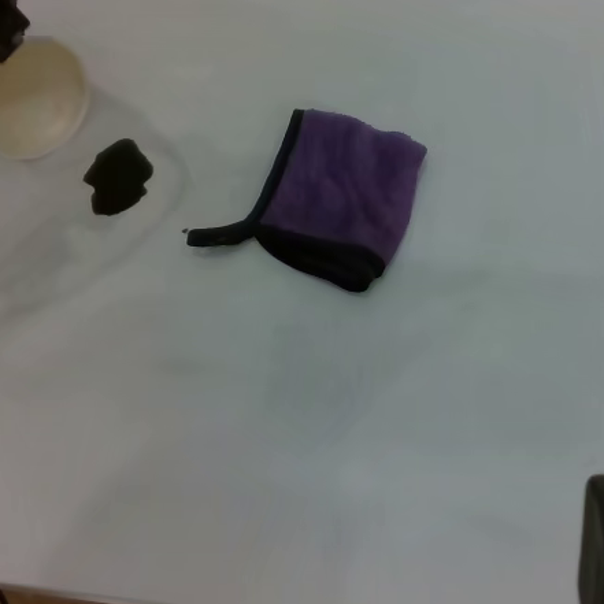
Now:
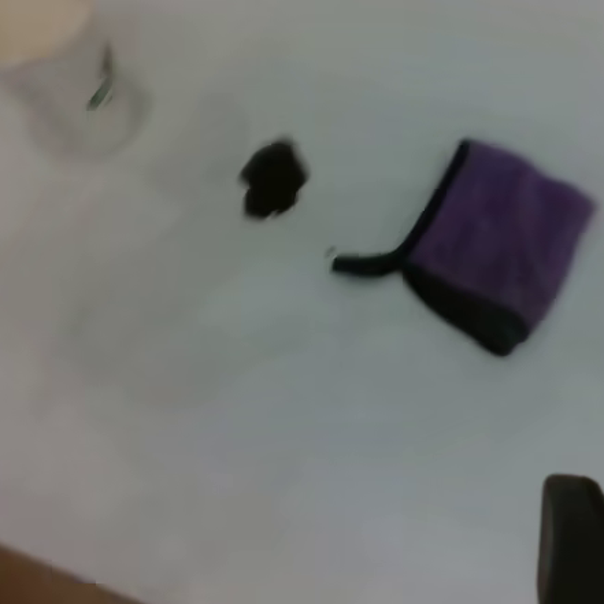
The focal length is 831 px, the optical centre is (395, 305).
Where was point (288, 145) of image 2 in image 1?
[129, 146]
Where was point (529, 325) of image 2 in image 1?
[383, 260]
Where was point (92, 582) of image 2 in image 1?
out of view
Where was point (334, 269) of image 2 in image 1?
[190, 244]
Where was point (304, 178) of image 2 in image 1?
[148, 172]
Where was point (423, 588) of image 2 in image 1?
[323, 511]
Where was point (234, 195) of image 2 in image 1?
[82, 195]
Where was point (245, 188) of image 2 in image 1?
[91, 189]
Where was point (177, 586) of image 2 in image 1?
[74, 564]
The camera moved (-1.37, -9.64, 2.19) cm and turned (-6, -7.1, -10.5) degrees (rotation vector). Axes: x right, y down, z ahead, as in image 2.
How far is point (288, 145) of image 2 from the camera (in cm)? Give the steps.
Same point in image 1: (129, 146)
Lens distortion: small
With the camera's turn undone = (129, 146) rotated by (6, 7.1, 10.5) degrees = (273, 23)
Disparity in y = 23 − 145 = -122 px
Pixels from centre = 23 − 305 = -282 px
Depth = (focal length × move down − pixels from centre × move ahead) / disparity = (831 × (-9.64) − (-282) × 2.19) / (-122) = (-8010.84 − (-617.58)) / (-122) = -7393.26 / (-122) = 60.6 cm
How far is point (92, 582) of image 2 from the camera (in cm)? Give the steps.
Same point in image 1: out of view, so can't triangulate
Depth by eye ≈ 48.5 cm
